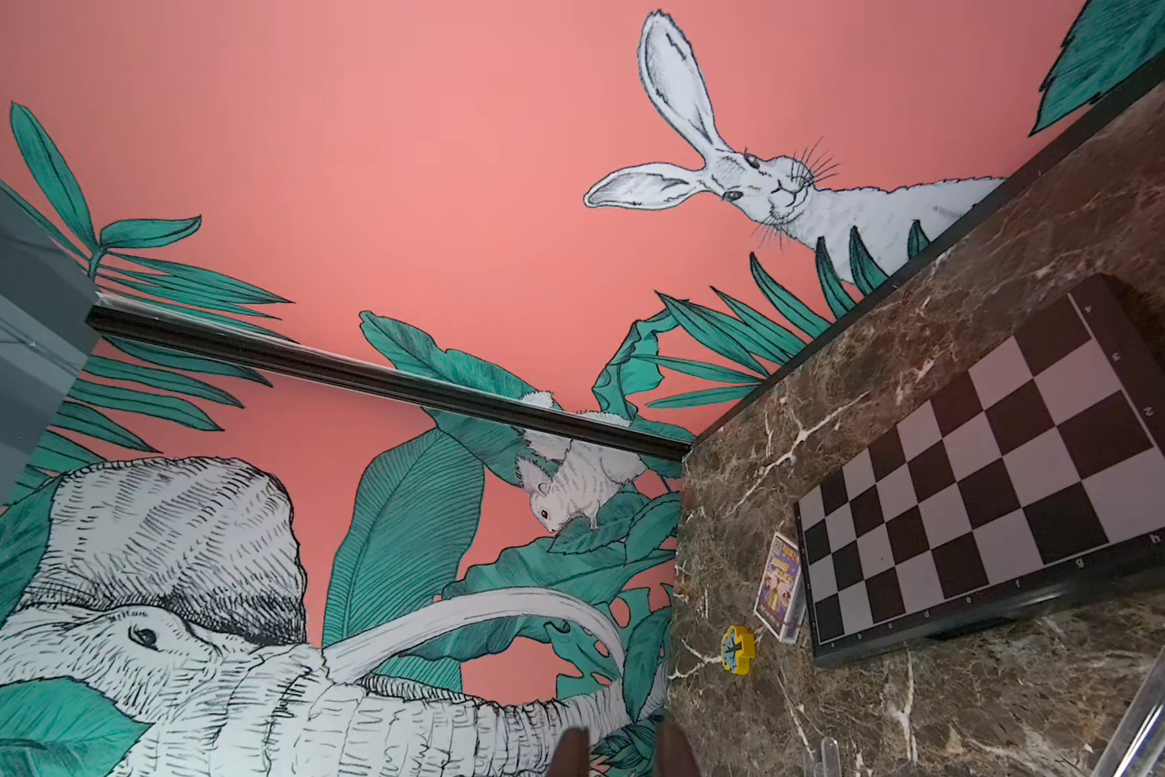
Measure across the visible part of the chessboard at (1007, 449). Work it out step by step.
Real size ≈ 14.2 cm
Opposite edges: (983, 357), (1047, 602)
Apparent size = √((1047 - 983)² + (602 - 357)²) = 253 px
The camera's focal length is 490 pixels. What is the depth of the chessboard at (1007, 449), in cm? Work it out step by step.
Distance = focal length × real size / apparent size = 490 × 14.2 / 253 = 27.5 cm
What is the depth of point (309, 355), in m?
0.807
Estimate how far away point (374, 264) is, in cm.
60.3
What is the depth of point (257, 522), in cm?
72.7
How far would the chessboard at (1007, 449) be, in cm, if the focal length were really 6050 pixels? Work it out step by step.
Distance = focal length × real size / apparent size = 6050 × 14.2 / 253 = 339.6 cm
